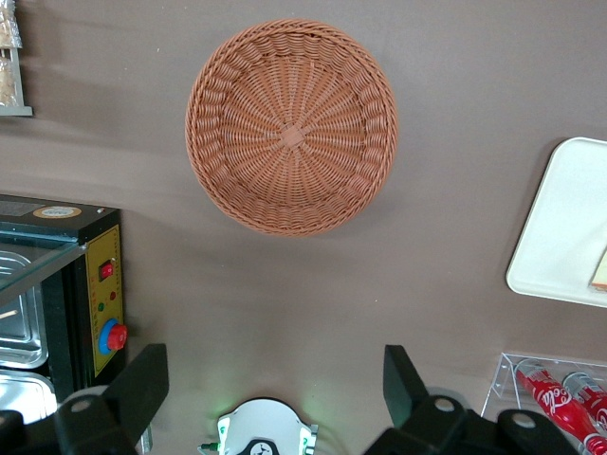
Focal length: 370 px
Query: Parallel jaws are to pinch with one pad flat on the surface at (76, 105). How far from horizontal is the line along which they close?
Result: 90°
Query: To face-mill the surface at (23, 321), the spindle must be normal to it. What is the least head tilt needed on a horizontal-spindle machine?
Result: 79°
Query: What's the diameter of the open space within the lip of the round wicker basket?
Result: 27.5 cm
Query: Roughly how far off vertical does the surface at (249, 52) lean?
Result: 34°
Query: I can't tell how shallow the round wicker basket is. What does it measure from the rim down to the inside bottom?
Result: 4.6 cm
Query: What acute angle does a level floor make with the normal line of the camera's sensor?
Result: 72°
